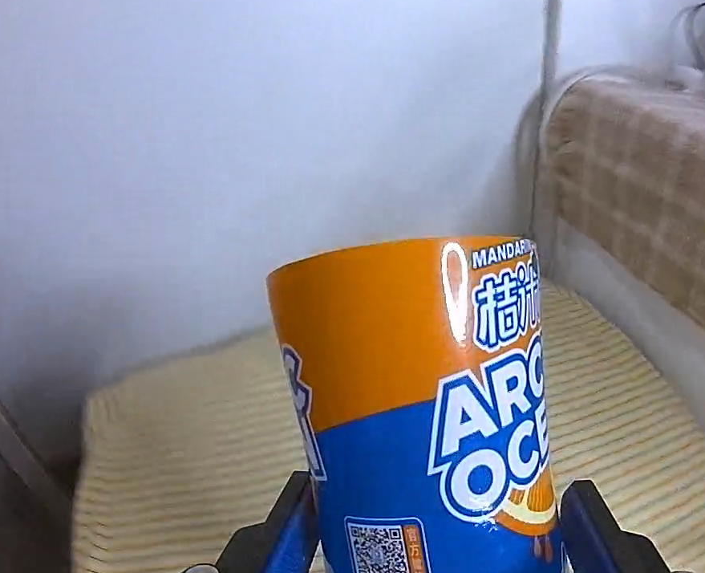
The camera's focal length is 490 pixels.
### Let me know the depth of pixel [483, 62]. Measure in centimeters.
41 cm

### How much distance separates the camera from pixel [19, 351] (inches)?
17 in

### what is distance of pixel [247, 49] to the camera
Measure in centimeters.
36 cm

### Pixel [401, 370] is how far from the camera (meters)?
0.09 m

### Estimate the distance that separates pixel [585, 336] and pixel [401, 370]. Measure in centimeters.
32 cm

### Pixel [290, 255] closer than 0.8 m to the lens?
yes

